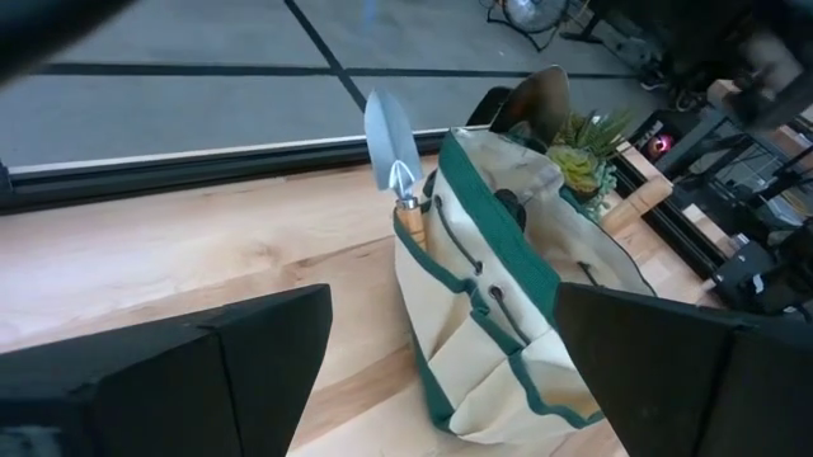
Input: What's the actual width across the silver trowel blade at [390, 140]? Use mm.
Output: In reality, the silver trowel blade at [390, 140] is 33 mm wide.
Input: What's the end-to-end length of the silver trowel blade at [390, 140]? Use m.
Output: The estimate for the length of the silver trowel blade at [390, 140] is 0.077 m.
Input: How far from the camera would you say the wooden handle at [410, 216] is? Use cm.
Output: The distance from the camera to the wooden handle at [410, 216] is 28.7 cm.
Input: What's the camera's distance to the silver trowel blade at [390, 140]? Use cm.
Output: The silver trowel blade at [390, 140] has a depth from the camera of 27.8 cm.
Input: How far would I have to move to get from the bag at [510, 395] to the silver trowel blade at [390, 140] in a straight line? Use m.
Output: Measured in 3D, the distance from the bag at [510, 395] to the silver trowel blade at [390, 140] is 0.178 m.
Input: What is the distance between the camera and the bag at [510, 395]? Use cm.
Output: The estimated depth of the bag at [510, 395] from the camera is 24.4 cm.
